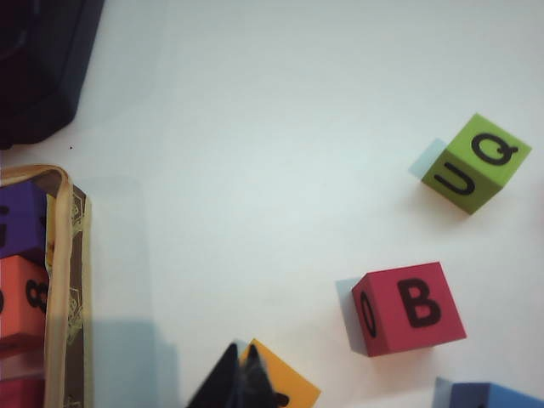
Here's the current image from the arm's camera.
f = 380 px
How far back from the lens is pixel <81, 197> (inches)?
It's roughly 12.2 in from the lens.
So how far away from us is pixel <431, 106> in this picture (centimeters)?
38.3 cm, roughly.
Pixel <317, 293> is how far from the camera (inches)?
The camera is 11.7 in from pixel <317, 293>.
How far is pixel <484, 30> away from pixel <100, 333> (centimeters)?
Around 48.7 cm, point to point.
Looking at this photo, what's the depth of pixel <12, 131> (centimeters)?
I'd say 32.1 cm.
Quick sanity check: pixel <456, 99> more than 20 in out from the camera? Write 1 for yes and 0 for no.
0
